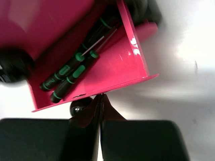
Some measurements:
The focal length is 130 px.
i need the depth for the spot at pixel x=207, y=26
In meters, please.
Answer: I'd estimate 0.148 m.
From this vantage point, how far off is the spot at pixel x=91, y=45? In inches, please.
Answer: I'd say 5.4 in.
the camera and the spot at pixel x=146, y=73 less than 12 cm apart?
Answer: Yes
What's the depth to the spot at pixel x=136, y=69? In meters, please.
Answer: It's 0.125 m away.
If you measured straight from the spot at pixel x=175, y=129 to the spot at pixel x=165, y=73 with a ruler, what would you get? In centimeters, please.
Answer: It comes to 16.0 cm.
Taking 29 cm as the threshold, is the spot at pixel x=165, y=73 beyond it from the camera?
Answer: No
